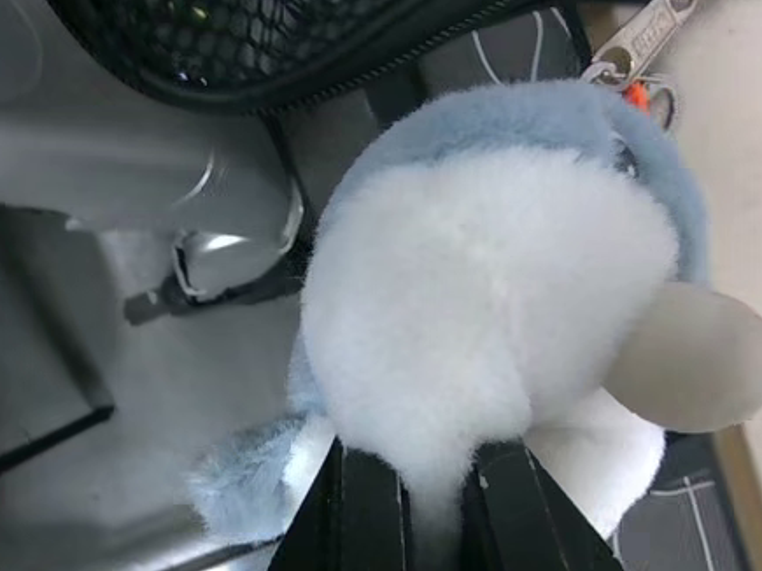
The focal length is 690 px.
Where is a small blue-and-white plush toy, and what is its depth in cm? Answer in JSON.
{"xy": [507, 286], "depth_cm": 8.1}
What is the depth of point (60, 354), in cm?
90.1
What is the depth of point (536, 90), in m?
0.091
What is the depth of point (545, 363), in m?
0.087
